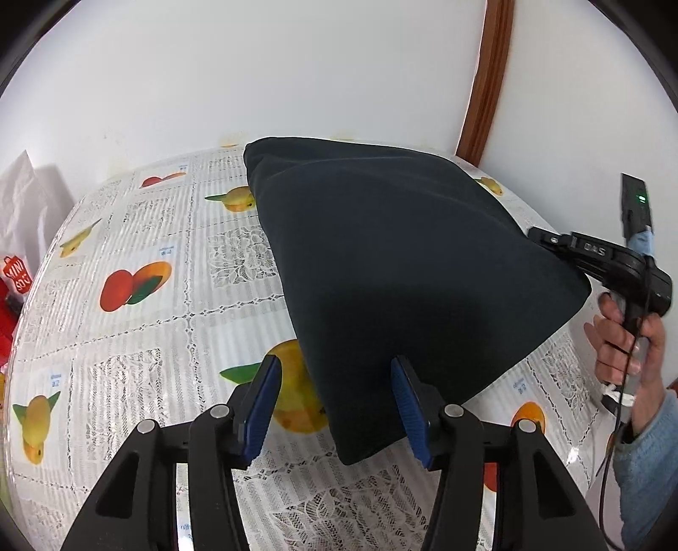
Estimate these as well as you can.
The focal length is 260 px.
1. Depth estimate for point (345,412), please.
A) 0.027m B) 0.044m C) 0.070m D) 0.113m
D)
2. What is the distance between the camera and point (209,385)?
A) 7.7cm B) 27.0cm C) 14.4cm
C)
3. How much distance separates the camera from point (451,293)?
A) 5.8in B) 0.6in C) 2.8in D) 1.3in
A)
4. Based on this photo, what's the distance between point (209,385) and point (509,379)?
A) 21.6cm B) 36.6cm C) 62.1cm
A)
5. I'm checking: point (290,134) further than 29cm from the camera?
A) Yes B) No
A)
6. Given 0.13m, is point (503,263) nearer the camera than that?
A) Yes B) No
B)
